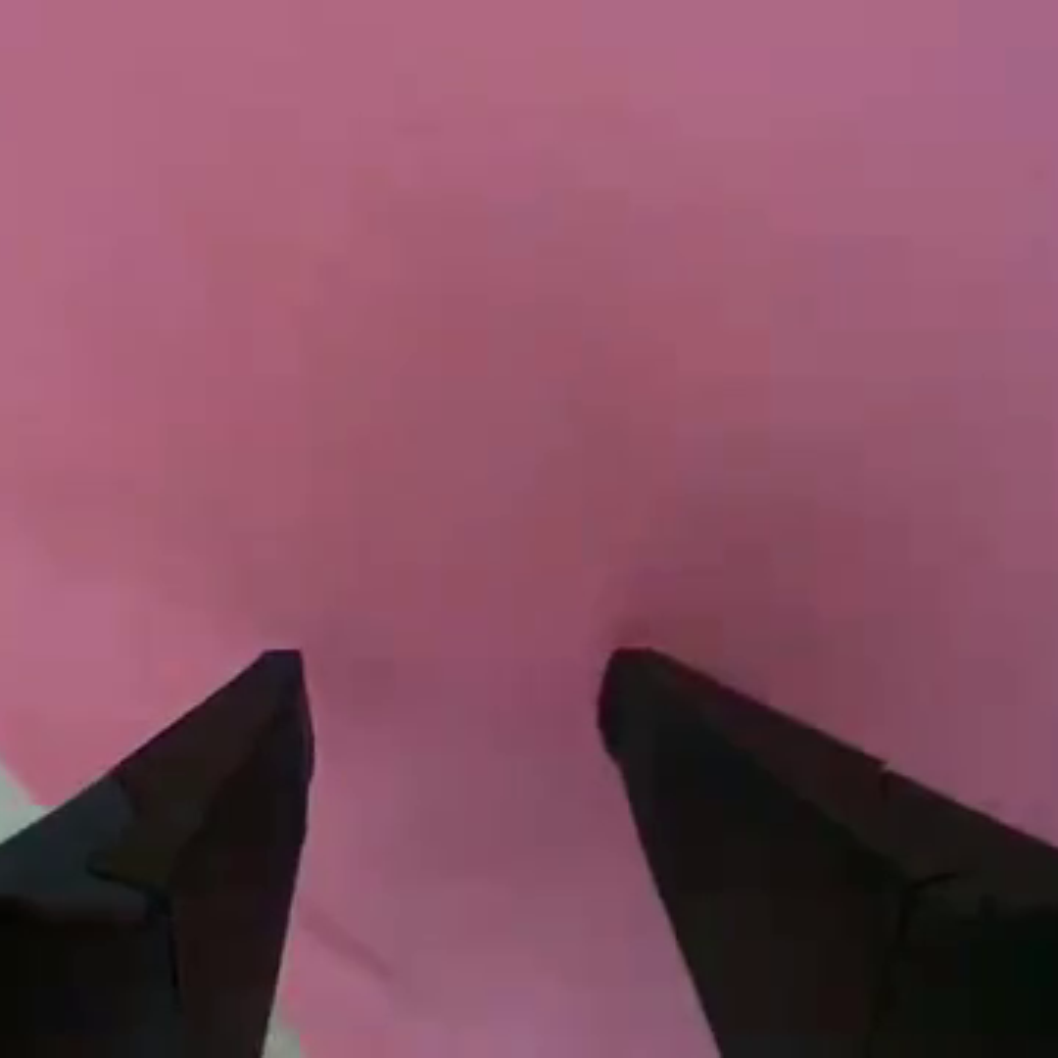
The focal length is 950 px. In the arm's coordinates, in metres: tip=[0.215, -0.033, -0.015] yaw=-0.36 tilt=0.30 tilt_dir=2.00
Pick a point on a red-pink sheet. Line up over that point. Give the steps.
Red-pink sheet: at (436, 339)
Going straight down, the gripper lands at: (483, 698)
Error right in the image: about -0.005 m
Error up in the image: about 0.041 m
Image right, in the arm's axes = (cos(yaw), sin(yaw)) = (cos(-0.36), sin(-0.36)) = (0.936, -0.352)
Image up, in the arm's axes = (-sin(yaw), cos(yaw)) = (0.352, 0.936)
Move = error right * image right + error up * image up = -0.005 * (0.936, -0.352) + 0.041 * (0.352, 0.936) = (0.010, 0.040) m
Goal = tip + move = (0.215, -0.033) + (0.010, 0.040) = (0.225, 0.007) m
Distance to move = sqrt(0.010^2 + 0.040^2) = 0.041 m
Lined up before moving (within 0.02 m)? 0.041 >= 0.02, so no
